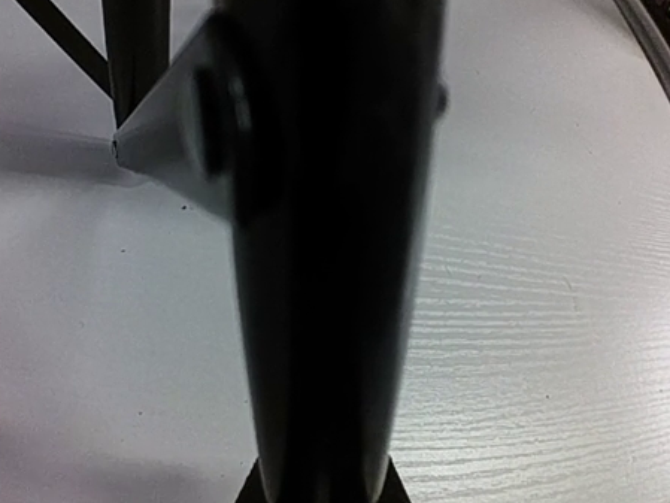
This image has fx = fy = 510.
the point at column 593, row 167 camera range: 0.249 metres.
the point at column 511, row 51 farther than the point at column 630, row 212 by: 0.037 metres.
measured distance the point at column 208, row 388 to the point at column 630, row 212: 0.225 metres.
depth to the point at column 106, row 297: 0.159 metres.
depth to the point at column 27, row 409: 0.136 metres.
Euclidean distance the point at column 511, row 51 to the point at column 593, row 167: 0.088 metres.
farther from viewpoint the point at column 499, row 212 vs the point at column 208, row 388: The point at column 499, row 212.
